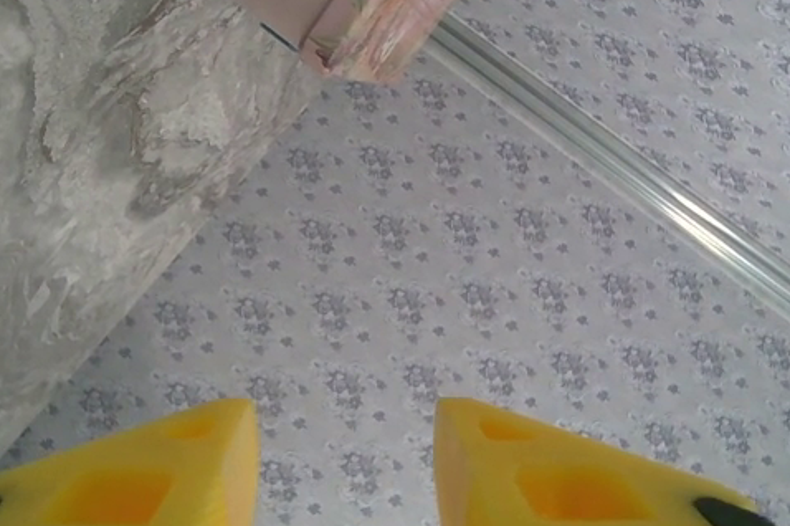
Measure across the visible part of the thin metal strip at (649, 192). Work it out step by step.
Real span ~ 5.2 cm
Endpoints: (639, 206), (665, 172)
Apparent span = sqrt((665 - 639)**2 + (206 - 172)**2) = 43 px
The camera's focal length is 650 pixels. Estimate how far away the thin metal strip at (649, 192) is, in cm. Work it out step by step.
Depth = focal length * real span / apparent span = 650 * 5.2 / 43 = 78.6 cm
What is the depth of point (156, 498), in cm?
7.1
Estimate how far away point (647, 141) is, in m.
0.767
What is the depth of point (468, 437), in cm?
7.5
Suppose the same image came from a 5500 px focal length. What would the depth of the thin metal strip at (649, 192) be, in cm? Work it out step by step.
Depth = focal length * real span / apparent span = 5500 * 5.2 / 43 = 665.1 cm
